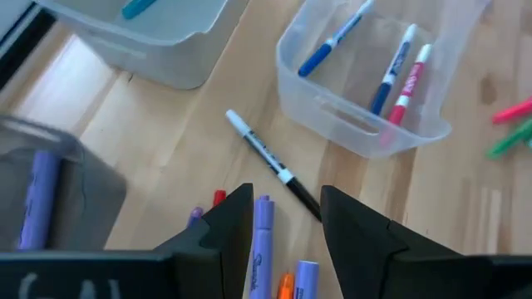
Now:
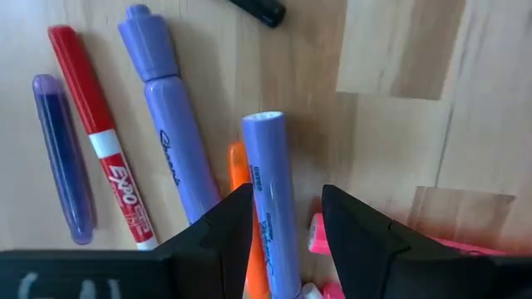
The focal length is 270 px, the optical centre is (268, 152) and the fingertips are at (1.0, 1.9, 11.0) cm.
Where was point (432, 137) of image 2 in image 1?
out of view
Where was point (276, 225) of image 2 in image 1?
out of view
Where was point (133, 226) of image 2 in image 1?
out of view
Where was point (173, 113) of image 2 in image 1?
[265, 247]
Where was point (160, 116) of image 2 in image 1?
[259, 246]
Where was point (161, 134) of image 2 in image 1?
[257, 255]
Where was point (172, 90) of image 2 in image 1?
[268, 235]
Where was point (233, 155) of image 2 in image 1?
[286, 282]
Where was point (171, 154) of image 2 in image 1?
[258, 269]
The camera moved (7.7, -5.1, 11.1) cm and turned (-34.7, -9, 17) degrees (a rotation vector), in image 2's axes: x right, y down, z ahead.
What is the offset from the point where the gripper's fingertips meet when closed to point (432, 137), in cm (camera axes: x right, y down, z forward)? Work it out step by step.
In image 1: out of view, so can't triangulate
Estimated depth ~ 11.8 cm
Right of the camera = (x - centre x) * depth / focal length = (432 - 268) * 11.8 / 270 = 7.2 cm
Down from the camera = (y - centre y) * depth / focal length = (137 - 152) * 11.8 / 270 = -0.7 cm
Offset = (right, down, depth) - fingertips = (7.2, -0.7, 11.8) - (1.0, 1.9, 11.0) = (6.2, -2.6, 0.8) cm
Is that point where the fingertips would close? no
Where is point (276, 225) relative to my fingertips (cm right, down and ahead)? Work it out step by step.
In image 1: out of view, so can't triangulate
Estimated depth ~ 11.9 cm
Right of the camera = (x - centre x) * depth / focal length = (276 - 268) * 11.9 / 270 = 0.4 cm
Down from the camera = (y - centre y) * depth / focal length = (225 - 152) * 11.9 / 270 = 3.2 cm
Offset = (right, down, depth) - fingertips = (0.4, 3.2, 11.9) - (1.0, 1.9, 11.0) = (-0.6, 1.3, 0.9) cm
Is that point where the fingertips would close? maybe
